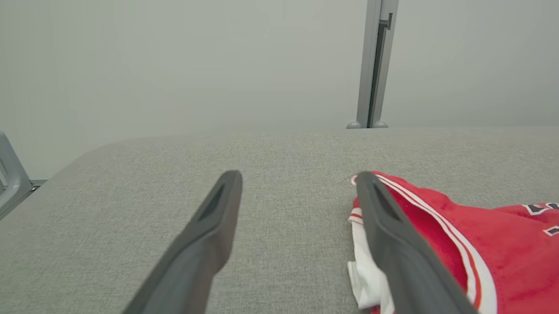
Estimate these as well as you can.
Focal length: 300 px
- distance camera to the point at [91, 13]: 71.1 cm
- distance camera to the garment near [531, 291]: 16.8 cm
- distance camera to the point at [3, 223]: 35.1 cm
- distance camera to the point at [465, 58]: 67.9 cm
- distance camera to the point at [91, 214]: 32.8 cm
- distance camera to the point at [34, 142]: 91.8 cm
